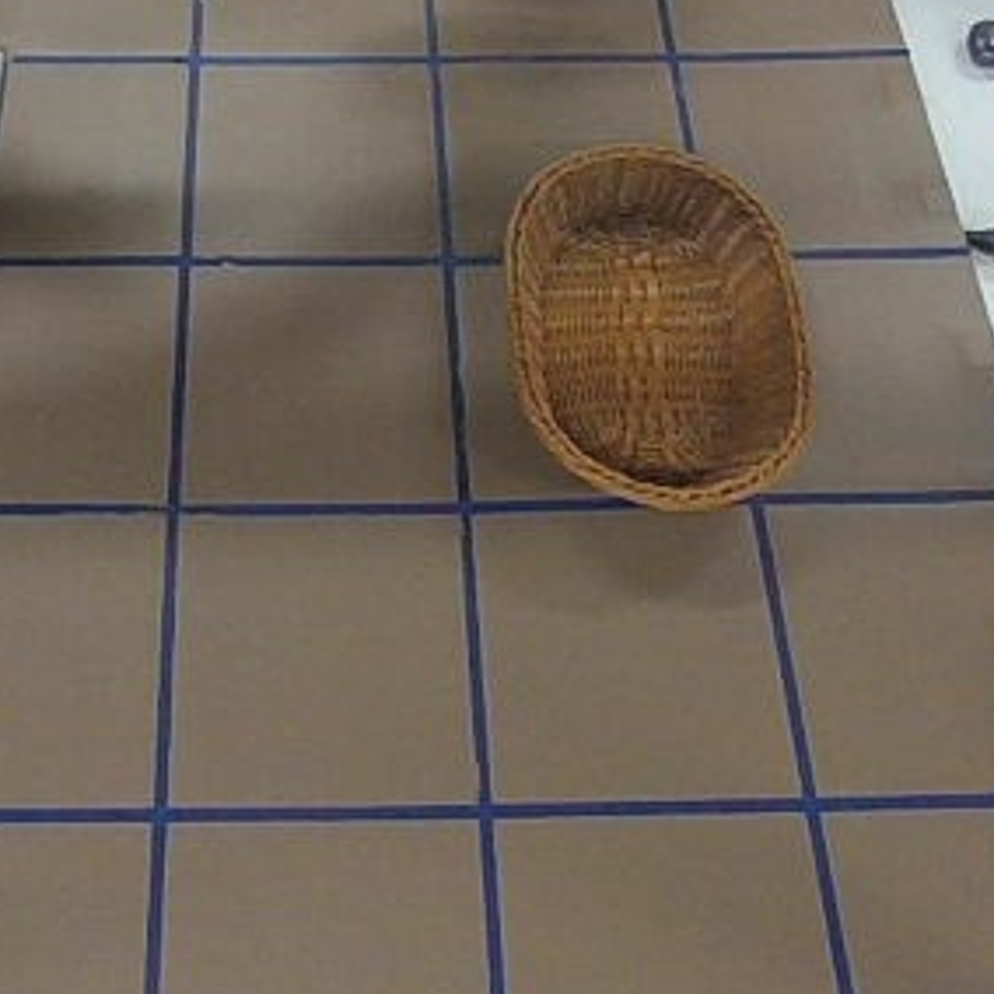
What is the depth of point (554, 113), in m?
1.264
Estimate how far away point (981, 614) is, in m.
1.010
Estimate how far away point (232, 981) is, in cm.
89.0
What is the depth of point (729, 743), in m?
0.967
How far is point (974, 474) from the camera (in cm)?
106.9
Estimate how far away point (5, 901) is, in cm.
91.9
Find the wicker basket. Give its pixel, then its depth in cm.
(659, 306), 113.3 cm
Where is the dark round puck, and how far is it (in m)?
(988, 43), 1.385 m
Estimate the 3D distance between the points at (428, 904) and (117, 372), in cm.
49.3
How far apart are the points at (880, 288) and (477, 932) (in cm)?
65.4
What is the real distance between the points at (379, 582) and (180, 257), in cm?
35.4
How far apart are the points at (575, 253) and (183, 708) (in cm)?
52.1
